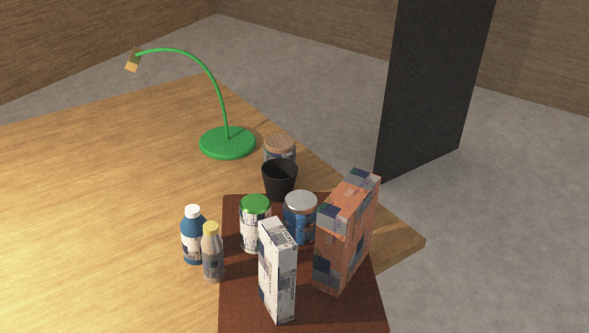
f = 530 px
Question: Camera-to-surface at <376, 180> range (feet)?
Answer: The depth is 3.4 feet.

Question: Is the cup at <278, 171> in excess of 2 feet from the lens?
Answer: yes

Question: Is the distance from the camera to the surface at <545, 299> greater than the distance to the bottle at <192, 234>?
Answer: yes

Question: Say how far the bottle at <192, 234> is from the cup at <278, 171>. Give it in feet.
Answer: Looks like 1.1 feet.

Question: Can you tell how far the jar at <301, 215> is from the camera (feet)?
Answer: Depth: 3.7 feet.

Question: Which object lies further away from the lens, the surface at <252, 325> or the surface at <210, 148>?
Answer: The surface at <210, 148>, I'd say.

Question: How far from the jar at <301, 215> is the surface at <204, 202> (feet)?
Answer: Roughly 0.9 feet in a straight line.

